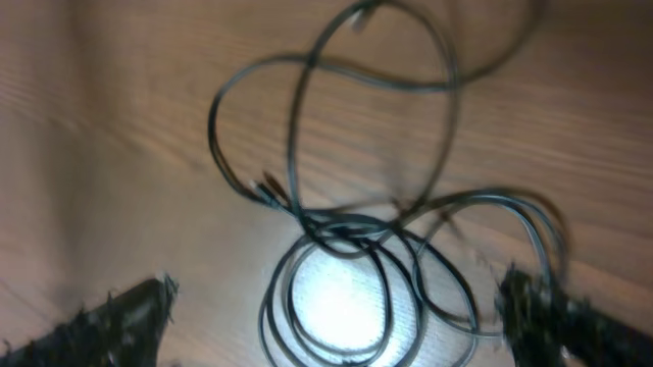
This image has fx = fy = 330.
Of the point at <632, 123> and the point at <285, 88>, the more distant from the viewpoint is the point at <285, 88>.
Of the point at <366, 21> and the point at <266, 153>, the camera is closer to the point at <366, 21>.
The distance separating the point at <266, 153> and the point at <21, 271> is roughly 407 millimetres.
